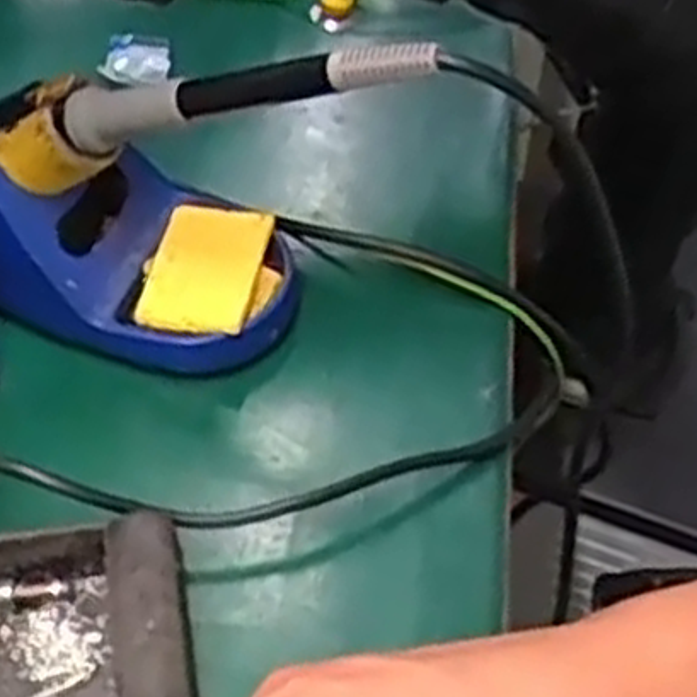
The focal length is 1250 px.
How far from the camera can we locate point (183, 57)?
0.623 meters

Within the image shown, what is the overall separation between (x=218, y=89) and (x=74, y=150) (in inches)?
2.53

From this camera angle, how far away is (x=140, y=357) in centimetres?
47.6

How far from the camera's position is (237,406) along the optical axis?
0.483m

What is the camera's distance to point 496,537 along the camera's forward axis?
445 millimetres

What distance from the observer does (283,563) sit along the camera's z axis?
0.444 metres

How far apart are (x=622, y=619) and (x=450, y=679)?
5.5 cm

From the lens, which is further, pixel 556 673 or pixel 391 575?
pixel 391 575

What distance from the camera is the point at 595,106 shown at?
0.584 meters

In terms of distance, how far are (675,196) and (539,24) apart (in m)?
0.185

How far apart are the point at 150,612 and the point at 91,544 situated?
0.046 m

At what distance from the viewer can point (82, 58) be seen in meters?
0.632

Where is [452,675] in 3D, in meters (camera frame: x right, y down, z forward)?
(0.024, 0.077, 0.307)

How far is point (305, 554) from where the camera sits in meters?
0.445

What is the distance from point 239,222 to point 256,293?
3.3 centimetres

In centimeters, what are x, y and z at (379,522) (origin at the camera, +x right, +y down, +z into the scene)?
(1.0, 6.1, 44.8)

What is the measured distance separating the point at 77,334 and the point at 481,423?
0.509ft

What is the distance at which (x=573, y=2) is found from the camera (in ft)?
1.680

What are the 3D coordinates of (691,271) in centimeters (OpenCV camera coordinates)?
(23.8, -5.5, 91.0)
